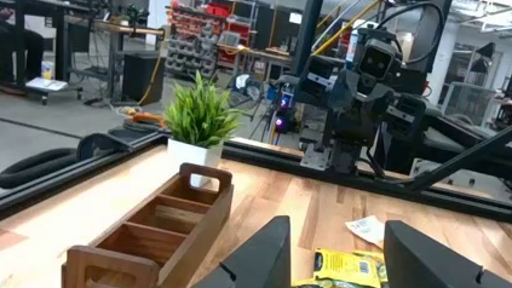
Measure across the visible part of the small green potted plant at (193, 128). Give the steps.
Actual span: about 14.0 cm
Edge pixels: (175, 163), (216, 87)
Span in pixels = sqrt((216 - 175)^2 + (163 - 87)^2) = 86 px
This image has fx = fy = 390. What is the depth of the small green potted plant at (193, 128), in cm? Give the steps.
Depth = focal length * actual span / span in pixels = 390 * 14.0 / 86 = 63.5 cm
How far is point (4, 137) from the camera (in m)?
2.64
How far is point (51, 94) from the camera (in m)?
3.73
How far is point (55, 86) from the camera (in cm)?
368.9
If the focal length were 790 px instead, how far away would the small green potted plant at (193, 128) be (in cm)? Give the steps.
Depth = focal length * actual span / span in pixels = 790 * 14.0 / 86 = 128.6 cm
